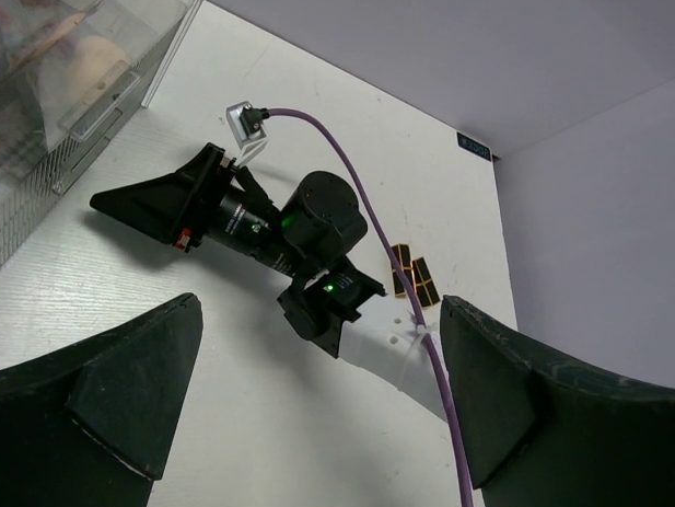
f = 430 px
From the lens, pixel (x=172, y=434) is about 4.9in away.
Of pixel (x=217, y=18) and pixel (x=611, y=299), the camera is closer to pixel (x=217, y=18).
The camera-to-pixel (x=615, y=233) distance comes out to 29.3in.
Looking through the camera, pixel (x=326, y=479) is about 18.9in away.
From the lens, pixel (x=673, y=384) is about 25.3in away.
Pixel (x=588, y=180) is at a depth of 31.3in.
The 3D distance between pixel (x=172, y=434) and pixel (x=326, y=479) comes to 16.2in.
